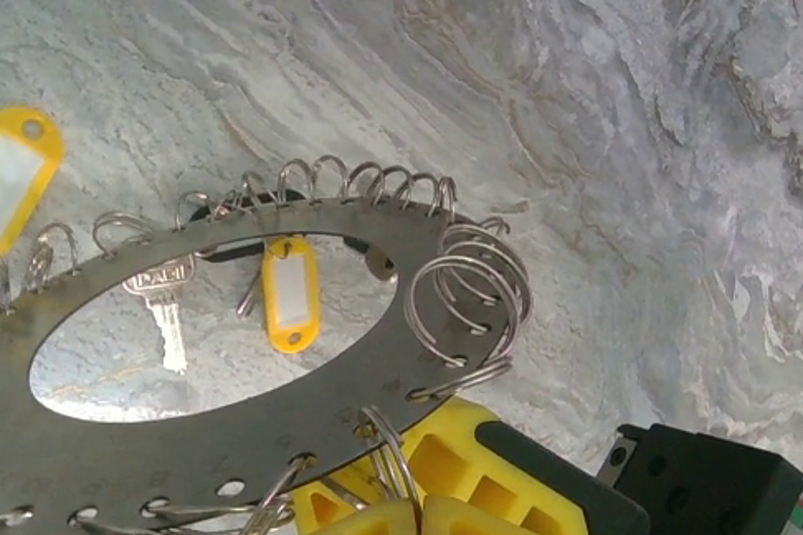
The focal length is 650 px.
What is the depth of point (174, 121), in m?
0.219
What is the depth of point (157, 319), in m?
0.233
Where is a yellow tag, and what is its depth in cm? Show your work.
Position in the image: (289, 296)
Edges: (263, 297), (318, 292)
Size in the image = sqrt((318 - 263)**2 + (297 - 292)**2) = 55 px
Actual size ~ 2.2 cm
Distance from the camera = focal length * actual size / size in the image = 650 * 2.2 / 55 = 26.0 cm
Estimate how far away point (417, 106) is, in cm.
26.9
